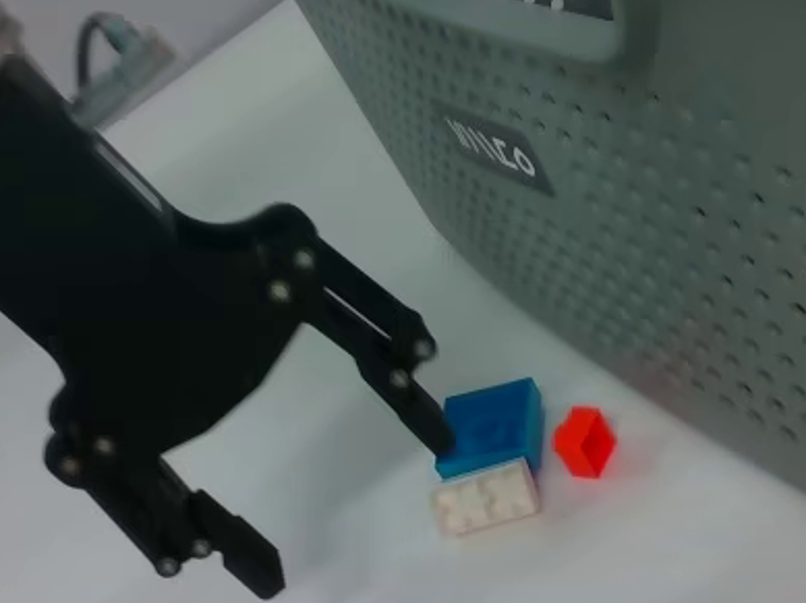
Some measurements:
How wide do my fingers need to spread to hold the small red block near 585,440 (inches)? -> I'd say 0.7 inches.
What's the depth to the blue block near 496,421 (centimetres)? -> That's 40.1 centimetres.
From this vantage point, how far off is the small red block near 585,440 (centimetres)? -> Approximately 37.1 centimetres.
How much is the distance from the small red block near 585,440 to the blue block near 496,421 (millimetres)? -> Close to 38 millimetres.
